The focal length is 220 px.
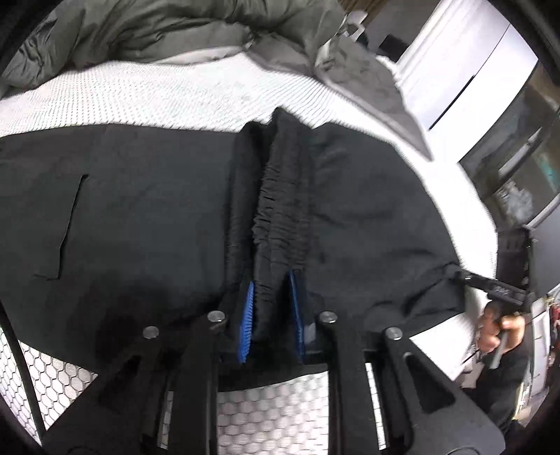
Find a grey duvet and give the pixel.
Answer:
(157,31)

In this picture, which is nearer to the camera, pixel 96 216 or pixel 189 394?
pixel 189 394

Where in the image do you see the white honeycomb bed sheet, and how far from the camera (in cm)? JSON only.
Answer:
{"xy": [175, 90], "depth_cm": 28.0}

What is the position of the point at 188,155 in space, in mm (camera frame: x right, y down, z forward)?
(-93, -71, 208)

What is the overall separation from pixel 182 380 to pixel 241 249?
119mm

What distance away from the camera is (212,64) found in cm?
38.7

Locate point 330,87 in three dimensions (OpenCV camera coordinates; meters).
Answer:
(0.167, -0.414, 0.553)

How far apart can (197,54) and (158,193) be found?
0.399m

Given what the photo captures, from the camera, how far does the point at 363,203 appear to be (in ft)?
0.705

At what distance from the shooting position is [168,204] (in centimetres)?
17.1

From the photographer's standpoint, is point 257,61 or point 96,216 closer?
point 96,216

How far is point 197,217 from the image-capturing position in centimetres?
17.2

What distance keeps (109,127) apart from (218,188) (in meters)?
0.175

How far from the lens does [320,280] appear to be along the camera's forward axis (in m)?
0.167

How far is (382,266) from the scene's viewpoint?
0.189 m

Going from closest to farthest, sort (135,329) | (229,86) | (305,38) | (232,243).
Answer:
(135,329), (232,243), (229,86), (305,38)

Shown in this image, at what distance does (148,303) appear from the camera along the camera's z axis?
126mm

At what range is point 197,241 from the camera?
0.162 meters
